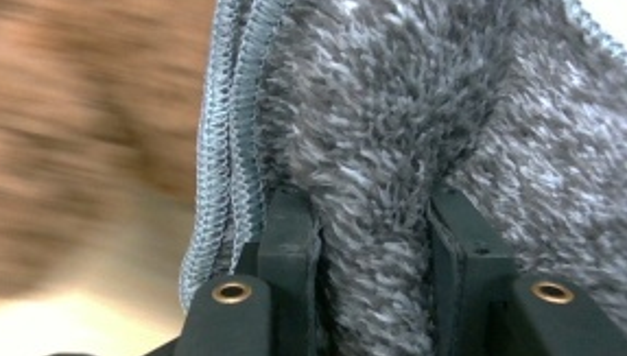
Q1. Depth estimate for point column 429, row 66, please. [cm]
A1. ~8.3 cm

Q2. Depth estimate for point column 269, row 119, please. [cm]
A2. ~9.0 cm

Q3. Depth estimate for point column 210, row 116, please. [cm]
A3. ~9.3 cm

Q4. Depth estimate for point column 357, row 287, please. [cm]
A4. ~8.2 cm

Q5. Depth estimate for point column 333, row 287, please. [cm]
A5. ~8.3 cm

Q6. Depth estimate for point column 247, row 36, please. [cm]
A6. ~8.6 cm

